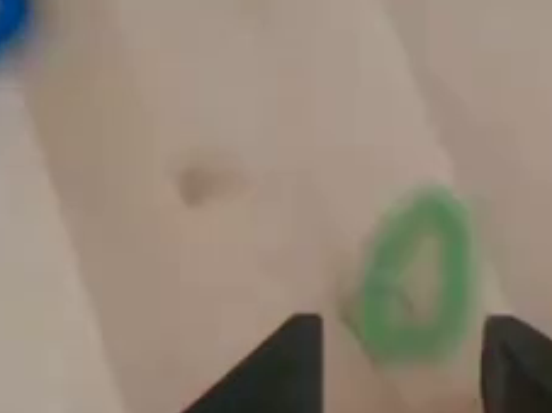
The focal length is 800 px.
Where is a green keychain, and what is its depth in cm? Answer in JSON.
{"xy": [414, 273], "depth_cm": 27.7}
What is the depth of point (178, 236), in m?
0.291
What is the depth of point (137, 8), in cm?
30.2
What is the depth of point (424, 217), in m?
0.278
